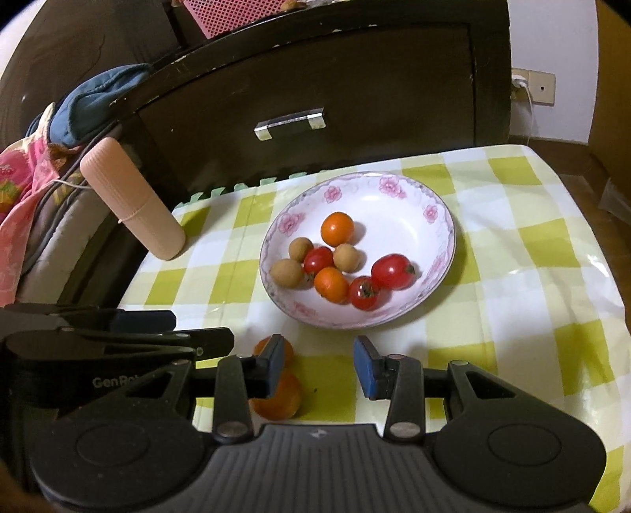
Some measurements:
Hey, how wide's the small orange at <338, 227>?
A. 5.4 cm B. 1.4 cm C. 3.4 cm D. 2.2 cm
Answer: C
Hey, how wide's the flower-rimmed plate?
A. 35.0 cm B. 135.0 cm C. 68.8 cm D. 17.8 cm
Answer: D
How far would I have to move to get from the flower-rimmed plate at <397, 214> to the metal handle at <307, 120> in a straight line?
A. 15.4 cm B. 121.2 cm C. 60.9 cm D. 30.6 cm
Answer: A
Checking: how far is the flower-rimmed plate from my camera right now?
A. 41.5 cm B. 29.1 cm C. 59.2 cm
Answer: B
